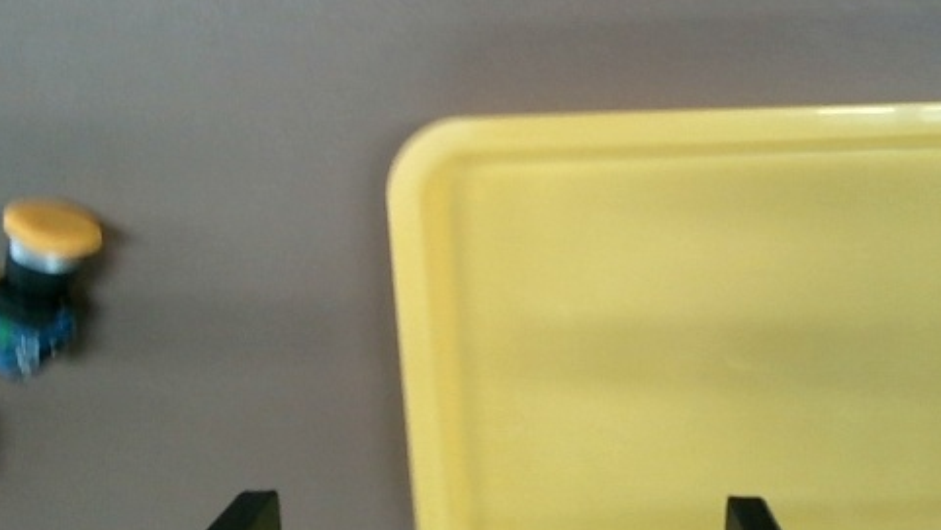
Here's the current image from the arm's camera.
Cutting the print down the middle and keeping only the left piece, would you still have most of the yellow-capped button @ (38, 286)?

yes

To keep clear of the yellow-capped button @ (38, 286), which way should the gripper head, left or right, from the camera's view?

right

